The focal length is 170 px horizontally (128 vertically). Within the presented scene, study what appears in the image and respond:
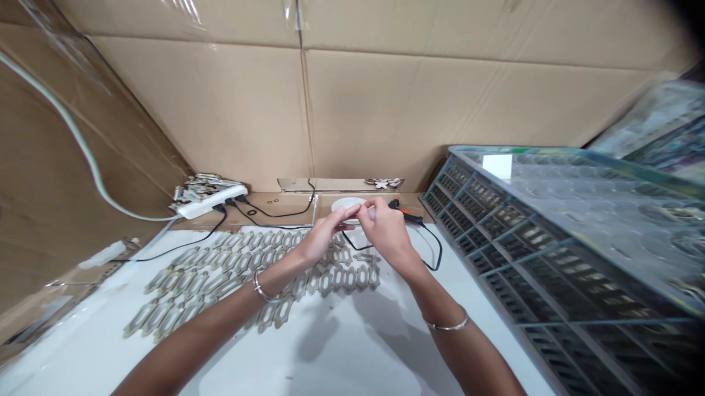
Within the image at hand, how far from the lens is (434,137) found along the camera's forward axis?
46.0cm

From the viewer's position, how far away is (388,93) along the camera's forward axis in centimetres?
36.8

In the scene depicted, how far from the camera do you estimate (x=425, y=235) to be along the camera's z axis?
47.0 centimetres

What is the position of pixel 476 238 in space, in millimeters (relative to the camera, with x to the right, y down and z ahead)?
(289, 120, 379)

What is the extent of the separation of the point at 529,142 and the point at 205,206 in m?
0.92

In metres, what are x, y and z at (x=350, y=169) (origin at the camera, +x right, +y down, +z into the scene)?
(0.018, -0.113, 0.538)

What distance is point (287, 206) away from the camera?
1.739ft

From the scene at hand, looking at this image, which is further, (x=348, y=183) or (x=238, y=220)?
(x=348, y=183)

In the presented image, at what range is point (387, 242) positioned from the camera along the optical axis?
0.771 feet

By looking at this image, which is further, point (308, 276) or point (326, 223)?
point (308, 276)

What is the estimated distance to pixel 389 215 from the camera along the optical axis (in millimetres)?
245

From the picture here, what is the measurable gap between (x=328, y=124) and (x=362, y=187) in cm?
32.3

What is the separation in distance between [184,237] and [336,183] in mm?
492

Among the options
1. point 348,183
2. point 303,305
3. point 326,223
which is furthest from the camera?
point 348,183

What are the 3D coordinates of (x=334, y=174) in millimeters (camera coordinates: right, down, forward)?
(-35, -97, 550)

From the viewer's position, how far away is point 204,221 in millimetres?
470

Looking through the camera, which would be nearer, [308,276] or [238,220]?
[308,276]

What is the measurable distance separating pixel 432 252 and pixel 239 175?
61.5 centimetres

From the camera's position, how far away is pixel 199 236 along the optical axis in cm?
43.0

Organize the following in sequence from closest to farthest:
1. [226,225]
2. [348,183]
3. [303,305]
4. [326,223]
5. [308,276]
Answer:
[326,223], [303,305], [308,276], [226,225], [348,183]

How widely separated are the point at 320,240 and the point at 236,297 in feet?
0.46

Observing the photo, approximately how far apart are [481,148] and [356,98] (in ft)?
1.21

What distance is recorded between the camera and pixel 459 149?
44.8 centimetres
